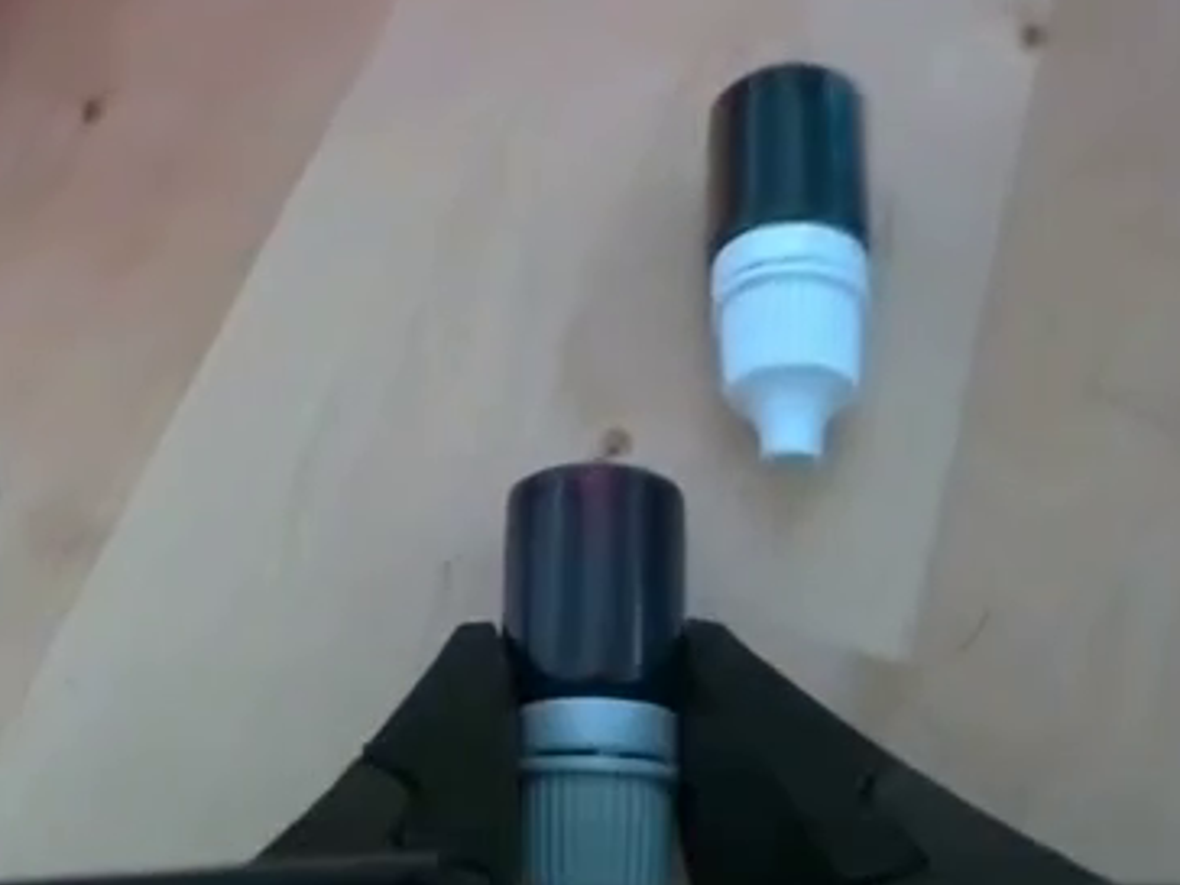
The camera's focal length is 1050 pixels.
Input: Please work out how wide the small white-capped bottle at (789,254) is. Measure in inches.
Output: 0.7 inches.
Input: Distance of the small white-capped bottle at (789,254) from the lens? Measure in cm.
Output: 11.2 centimeters.
